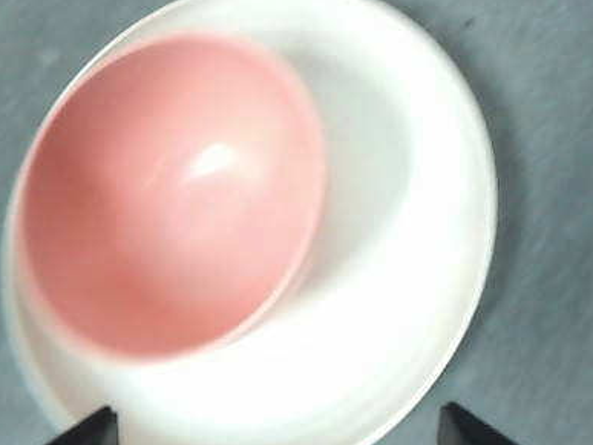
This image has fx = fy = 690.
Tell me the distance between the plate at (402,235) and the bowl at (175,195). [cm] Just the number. 10.2
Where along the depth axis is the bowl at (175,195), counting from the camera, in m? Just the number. 0.304
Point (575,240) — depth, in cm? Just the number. 25.7
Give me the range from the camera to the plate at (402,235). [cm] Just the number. 26.8
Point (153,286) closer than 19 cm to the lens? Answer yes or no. no
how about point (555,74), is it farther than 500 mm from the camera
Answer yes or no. no
